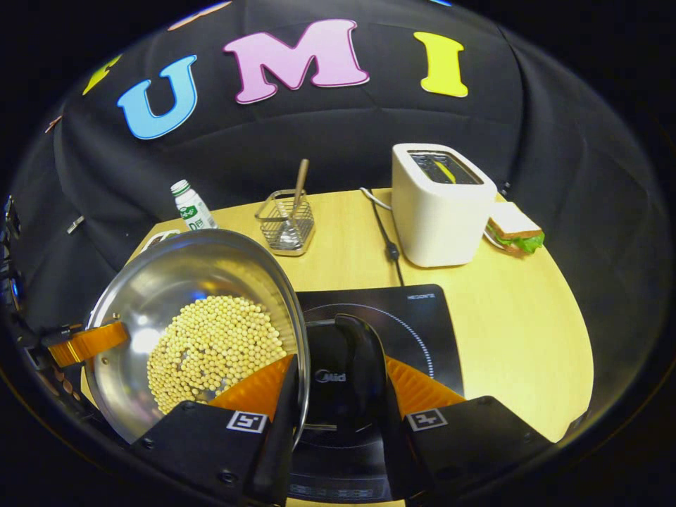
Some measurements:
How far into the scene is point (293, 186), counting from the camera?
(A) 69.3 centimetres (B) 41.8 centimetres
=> (A)
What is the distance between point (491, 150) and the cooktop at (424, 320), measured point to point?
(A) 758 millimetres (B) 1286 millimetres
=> (A)
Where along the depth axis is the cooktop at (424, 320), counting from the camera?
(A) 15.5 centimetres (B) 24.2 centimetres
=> (B)
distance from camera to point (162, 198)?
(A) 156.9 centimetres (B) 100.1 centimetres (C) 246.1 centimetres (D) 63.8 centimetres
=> (D)
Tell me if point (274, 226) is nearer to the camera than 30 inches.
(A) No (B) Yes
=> (B)
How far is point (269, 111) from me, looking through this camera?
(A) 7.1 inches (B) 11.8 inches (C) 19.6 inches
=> (C)
